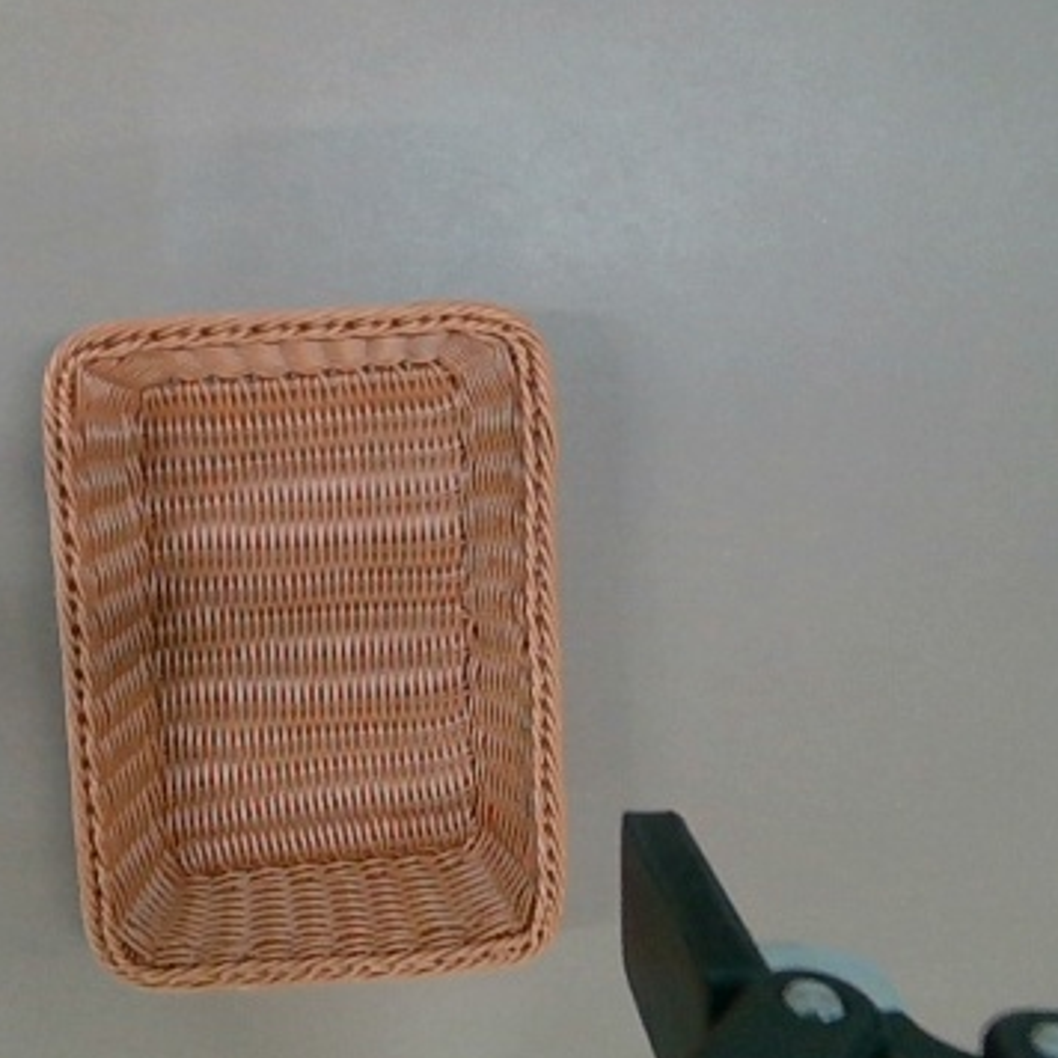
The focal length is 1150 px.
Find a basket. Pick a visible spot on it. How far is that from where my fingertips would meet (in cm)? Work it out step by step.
Where the fingertips would meet: pixel (284, 836), depth ≈ 16.4 cm
Basket: pixel (304, 500), depth ≈ 61.6 cm
Forward = object depth − fingertip depth = 61.6 − 16.4 = 45.2 cm
Right of the fingertips ≈ -1.9 cm
Down from the fingertips ≈ -1.5 cm
Straight-line distance = √(forward² + right² + down²) = √(45.2² + (-1.9)² + (-1.5)²) = 45.3 cm
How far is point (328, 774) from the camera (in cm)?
63.4
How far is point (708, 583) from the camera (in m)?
0.628
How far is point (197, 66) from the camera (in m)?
0.593
